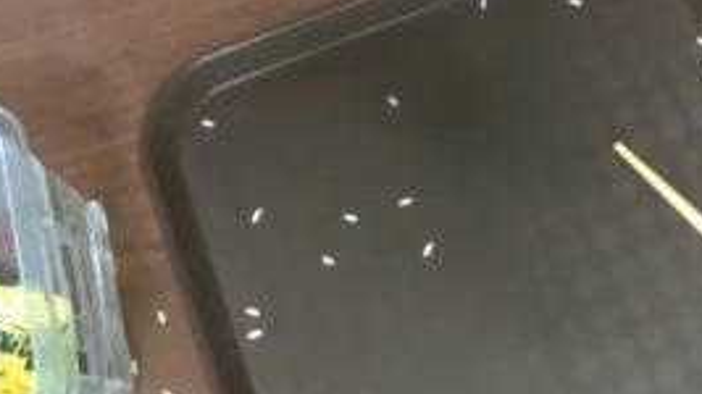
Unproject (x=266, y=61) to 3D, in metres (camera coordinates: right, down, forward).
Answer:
(-0.041, -0.069, 0.449)

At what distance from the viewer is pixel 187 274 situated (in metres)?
0.426

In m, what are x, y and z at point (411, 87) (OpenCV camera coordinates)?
(0.032, -0.055, 0.432)

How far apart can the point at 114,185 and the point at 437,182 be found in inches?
6.29

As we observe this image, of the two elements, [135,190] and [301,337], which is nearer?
[301,337]

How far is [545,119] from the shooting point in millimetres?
416

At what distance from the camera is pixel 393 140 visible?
427mm

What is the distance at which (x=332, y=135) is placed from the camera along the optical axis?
0.433 metres

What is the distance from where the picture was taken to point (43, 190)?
0.371 meters

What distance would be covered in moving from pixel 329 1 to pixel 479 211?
14.1cm

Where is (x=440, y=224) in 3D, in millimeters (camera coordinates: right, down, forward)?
(44, 13, 411)

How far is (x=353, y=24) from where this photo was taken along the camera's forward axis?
0.447m

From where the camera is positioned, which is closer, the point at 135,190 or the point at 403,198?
the point at 403,198

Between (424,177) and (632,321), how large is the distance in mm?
121

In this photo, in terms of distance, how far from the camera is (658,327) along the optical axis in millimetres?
379

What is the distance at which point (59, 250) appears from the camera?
0.375m

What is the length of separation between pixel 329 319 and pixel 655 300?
152 mm

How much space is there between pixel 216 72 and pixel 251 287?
4.44 inches

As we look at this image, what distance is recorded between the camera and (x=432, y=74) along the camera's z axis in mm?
433

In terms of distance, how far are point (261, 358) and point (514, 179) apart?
0.144 meters
